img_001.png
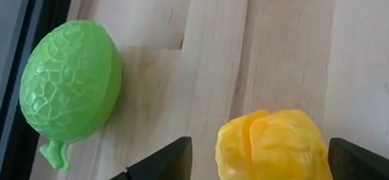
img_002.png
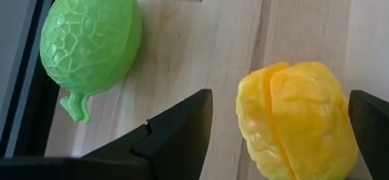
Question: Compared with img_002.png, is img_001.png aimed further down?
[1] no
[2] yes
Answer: 1

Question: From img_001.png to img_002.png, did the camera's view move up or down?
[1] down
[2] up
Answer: 1

